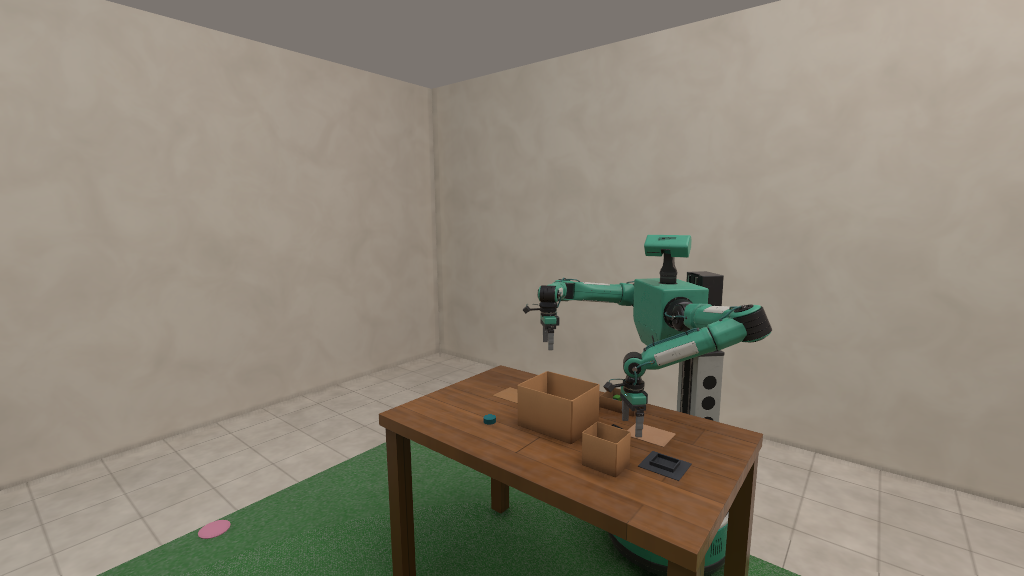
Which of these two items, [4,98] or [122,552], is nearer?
[122,552]

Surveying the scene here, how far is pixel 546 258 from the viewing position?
424.0 cm

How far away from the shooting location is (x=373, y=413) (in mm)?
3711

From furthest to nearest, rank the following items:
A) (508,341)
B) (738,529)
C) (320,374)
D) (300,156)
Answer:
(508,341)
(320,374)
(300,156)
(738,529)

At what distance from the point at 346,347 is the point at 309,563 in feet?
8.09

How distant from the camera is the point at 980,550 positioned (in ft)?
7.16

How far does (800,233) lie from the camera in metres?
2.97

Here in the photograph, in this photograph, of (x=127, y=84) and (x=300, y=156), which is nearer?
(x=127, y=84)

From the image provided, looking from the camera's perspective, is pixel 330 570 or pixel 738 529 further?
pixel 330 570

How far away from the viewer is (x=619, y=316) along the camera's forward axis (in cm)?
385.2

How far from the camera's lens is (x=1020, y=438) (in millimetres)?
2465

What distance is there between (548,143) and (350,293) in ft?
7.56

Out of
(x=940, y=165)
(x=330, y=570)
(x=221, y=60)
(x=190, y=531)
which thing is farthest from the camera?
(x=221, y=60)

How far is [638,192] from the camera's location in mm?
3612

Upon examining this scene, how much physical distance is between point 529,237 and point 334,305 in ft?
6.28

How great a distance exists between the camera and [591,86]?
3.75 m

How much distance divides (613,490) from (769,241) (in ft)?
8.02

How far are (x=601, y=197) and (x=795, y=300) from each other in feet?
5.27

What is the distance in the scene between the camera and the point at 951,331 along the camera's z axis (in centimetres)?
258.1

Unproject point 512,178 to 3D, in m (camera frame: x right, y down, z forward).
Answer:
(0.005, -1.040, 4.367)

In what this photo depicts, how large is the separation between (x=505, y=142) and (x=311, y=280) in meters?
2.18

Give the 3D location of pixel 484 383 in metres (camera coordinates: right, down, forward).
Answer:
(-0.129, 0.449, 2.163)

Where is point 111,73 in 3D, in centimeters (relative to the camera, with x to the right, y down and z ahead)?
(-252.1, -135.0, 289.4)
